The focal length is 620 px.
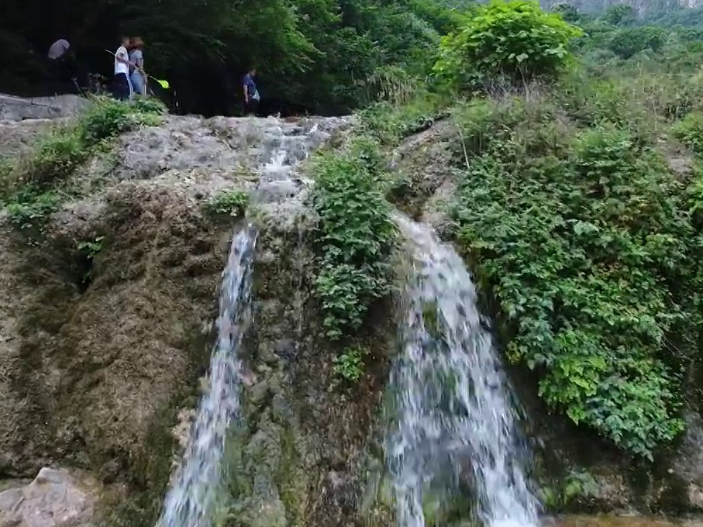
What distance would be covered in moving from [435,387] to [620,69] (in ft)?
19.9

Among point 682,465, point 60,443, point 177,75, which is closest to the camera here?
point 682,465

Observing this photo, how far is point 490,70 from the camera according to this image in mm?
8833

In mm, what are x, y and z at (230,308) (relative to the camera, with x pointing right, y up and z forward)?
(-1139, -431, 5965)

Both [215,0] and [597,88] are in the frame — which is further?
[215,0]

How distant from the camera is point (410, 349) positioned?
5.73 meters

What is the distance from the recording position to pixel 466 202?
6.75 m

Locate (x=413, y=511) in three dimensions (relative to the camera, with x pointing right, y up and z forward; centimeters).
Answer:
(51, -202, 501)

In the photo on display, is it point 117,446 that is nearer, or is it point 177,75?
point 117,446

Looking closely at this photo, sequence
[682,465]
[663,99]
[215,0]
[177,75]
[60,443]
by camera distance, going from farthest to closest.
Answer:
[177,75] → [215,0] → [663,99] → [60,443] → [682,465]

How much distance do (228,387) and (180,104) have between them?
42.2ft

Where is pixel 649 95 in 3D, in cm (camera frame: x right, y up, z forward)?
(393, 222, 789)

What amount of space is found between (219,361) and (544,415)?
3.00 m

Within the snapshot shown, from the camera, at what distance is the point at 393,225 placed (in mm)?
6213

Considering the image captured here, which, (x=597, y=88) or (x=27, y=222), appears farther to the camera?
(x=597, y=88)

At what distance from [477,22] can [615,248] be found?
4750mm

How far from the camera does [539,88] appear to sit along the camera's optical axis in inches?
327

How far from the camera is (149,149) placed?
820 cm

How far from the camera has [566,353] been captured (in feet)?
17.5

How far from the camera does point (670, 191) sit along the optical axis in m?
6.45

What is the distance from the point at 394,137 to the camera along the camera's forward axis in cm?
841

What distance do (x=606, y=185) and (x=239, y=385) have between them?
4276 millimetres

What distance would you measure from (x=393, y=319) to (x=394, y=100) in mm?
4848
